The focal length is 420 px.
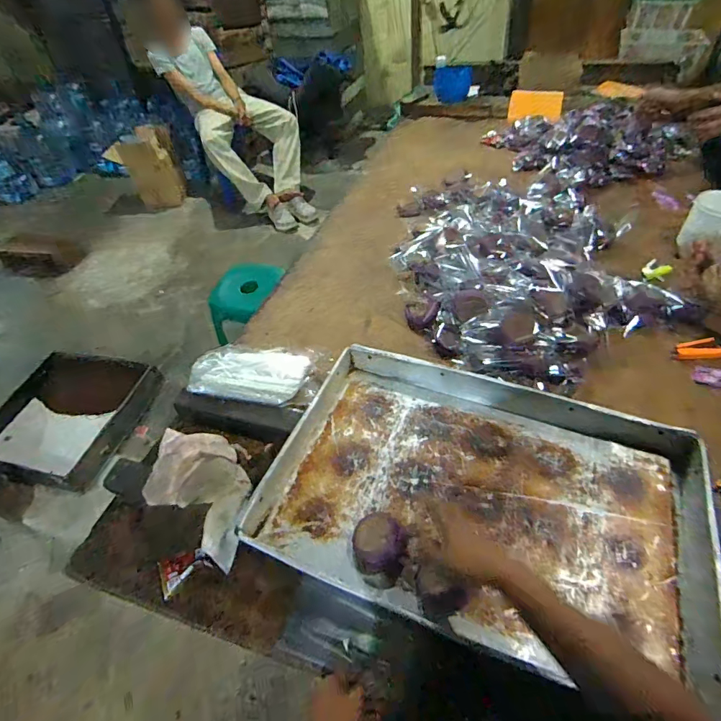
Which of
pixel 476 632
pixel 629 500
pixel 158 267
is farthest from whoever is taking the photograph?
pixel 158 267

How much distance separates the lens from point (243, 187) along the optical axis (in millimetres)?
2502

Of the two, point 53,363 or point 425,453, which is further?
point 53,363

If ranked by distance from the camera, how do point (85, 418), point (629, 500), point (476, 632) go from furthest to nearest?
point (85, 418), point (629, 500), point (476, 632)

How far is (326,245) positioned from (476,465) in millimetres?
831

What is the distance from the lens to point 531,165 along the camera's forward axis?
1.456 m

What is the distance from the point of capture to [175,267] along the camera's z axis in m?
2.434

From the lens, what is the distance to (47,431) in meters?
1.643

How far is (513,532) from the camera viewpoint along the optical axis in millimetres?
634

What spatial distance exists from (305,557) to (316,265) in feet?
2.682

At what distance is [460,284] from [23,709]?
1594mm

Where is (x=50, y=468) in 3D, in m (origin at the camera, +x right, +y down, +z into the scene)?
(-1.073, 0.374, 1.490)

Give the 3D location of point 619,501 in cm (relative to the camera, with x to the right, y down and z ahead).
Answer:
(41.1, 22.3, 65.0)

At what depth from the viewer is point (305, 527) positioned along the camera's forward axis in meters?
0.648

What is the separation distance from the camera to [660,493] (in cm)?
65.5

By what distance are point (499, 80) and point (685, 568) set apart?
7.068ft

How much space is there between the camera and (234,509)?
0.659 m

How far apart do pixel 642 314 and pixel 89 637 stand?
1757mm

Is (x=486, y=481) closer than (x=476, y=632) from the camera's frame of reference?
No

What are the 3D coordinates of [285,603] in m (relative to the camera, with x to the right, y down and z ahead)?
(-0.111, 0.359, 0.622)

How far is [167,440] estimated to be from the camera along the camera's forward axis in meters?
0.766

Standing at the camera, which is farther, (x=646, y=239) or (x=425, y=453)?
(x=646, y=239)

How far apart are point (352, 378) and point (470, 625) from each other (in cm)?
46.2
